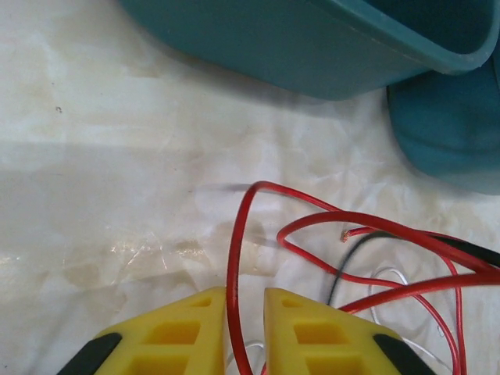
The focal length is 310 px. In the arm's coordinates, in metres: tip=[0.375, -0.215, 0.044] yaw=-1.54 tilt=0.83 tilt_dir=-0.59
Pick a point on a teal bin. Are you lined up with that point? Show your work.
Teal bin: pixel (336, 50)
Going straight down, the gripper lands at: (207, 291)
Offset right in the image ≈ 0.018 m
Offset up in the image ≈ 0.078 m
Image right, in the arm's axes = (cos(yaw), sin(yaw)) = (cos(-1.54), sin(-1.54)) = (0.031, -1.000)
Image up, in the arm's axes = (-sin(yaw), cos(yaw)) = (1.000, 0.031)
Move = offset right × image right + offset up × image up = 0.018 × (0.031, -1.000) + 0.078 × (1.000, 0.031) = (0.079, -0.016) m
Goal = tip + move = (0.375, -0.215) + (0.079, -0.016) = (0.454, -0.231) m
Length of the move = √(0.079² + (-0.016)²) = 0.081 m
Lined up (within 0.02 m)? 0.081 ≥ 0.02, so no
